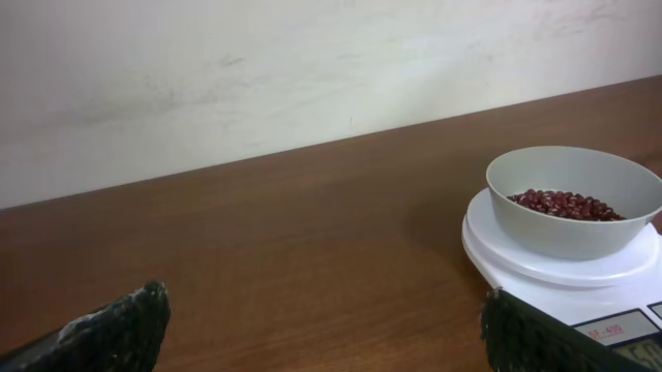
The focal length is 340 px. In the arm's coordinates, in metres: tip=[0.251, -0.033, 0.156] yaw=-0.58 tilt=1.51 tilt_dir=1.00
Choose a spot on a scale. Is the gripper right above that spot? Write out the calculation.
Scale: pixel (598, 293)
Spot straight below the gripper: below the image
Gap right in the image ≈ 0.178 m
Gap up in the image ≈ 0.110 m
Image right, in the arm's axes = (cos(yaw), sin(yaw)) = (cos(-0.58), sin(-0.58)) = (0.836, -0.548)
Image up, in the arm's axes = (-sin(yaw), cos(yaw)) = (0.548, 0.836)
Move = gap right * image right + gap up * image up = 0.178 * (0.836, -0.548) + 0.110 * (0.548, 0.836) = (0.209, -0.006) m
Goal = tip + move = (0.251, -0.033) + (0.209, -0.006) = (0.460, -0.039) m
Length of the move = sqrt(0.209^2 + (-0.006)^2) = 0.209 m
Lined up (within 0.02 m)? 0.209 >= 0.02, so no
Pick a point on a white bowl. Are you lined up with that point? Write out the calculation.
White bowl: pixel (557, 168)
Spot straight below the gripper: below the image
Gap right in the image ≈ 0.203 m
Gap up in the image ≈ 0.221 m
Image right, in the arm's axes = (cos(yaw), sin(yaw)) = (cos(-0.58), sin(-0.58)) = (0.836, -0.548)
Image up, in the arm's axes = (-sin(yaw), cos(yaw)) = (0.548, 0.836)
Move = gap right * image right + gap up * image up = 0.203 * (0.836, -0.548) + 0.221 * (0.548, 0.836) = (0.291, 0.074) m
Goal = tip + move = (0.251, -0.033) + (0.291, 0.074) = (0.542, 0.041) m
Length of the move = sqrt(0.291^2 + 0.074^2) = 0.300 m
Lined up (within 0.02 m)? 0.300 >= 0.02, so no
